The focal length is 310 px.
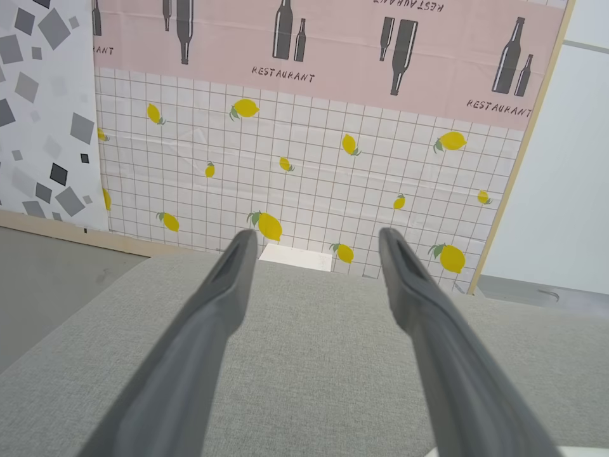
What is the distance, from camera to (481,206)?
0.904 metres

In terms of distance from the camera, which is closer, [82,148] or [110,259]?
[82,148]

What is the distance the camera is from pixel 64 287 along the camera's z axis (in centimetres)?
95.0

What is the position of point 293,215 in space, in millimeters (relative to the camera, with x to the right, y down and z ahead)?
(-36, -45, 987)

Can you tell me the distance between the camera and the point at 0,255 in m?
1.044

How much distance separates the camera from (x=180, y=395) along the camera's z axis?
2.39 inches

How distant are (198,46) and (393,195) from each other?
2.288 feet

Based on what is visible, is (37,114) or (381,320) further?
(37,114)

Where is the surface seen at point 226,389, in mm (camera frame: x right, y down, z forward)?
(-70, 144, 280)

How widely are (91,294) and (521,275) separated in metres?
1.501

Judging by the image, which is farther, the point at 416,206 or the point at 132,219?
the point at 132,219

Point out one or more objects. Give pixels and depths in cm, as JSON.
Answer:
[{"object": "panel", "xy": [27, 114], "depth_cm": 96.6}, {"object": "backdrop", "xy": [312, 159], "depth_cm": 91.2}]

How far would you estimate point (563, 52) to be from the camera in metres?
0.885

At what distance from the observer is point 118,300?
393 millimetres

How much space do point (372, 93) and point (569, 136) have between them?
0.702 meters

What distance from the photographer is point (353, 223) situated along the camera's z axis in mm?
973

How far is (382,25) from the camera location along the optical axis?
2.506 ft

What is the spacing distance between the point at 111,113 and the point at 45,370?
0.882m
